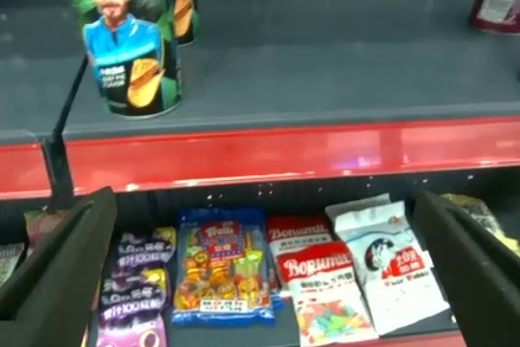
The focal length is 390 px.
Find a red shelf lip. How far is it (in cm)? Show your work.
Position in the image: (135, 164)
Edge pixels: (342, 125), (344, 175)
Size in pixels = sqrt((344 - 342)**2 + (175 - 125)**2) = 50 px
True size ~ 3.8 cm
Distance from the camera = focal length * true size / size in pixels = 390 * 3.8 / 50 = 29.6 cm
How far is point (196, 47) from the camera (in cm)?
39.4
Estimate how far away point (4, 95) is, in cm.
33.3
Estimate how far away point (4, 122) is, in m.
0.300
